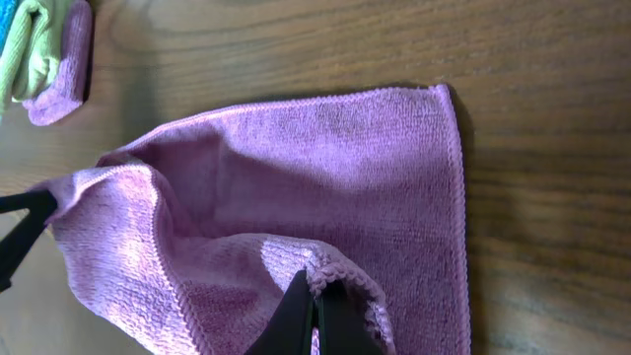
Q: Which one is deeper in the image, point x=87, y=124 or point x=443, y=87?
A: point x=87, y=124
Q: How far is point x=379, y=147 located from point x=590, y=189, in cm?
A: ~7 centimetres
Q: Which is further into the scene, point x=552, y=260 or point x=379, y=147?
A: point x=379, y=147
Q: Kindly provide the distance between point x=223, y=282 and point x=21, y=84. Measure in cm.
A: ~41 centimetres
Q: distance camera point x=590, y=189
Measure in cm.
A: ~10 centimetres
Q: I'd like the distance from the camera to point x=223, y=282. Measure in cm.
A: ~16 centimetres
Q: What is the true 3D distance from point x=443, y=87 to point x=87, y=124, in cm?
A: ~39 centimetres
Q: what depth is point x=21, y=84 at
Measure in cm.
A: ~38 centimetres
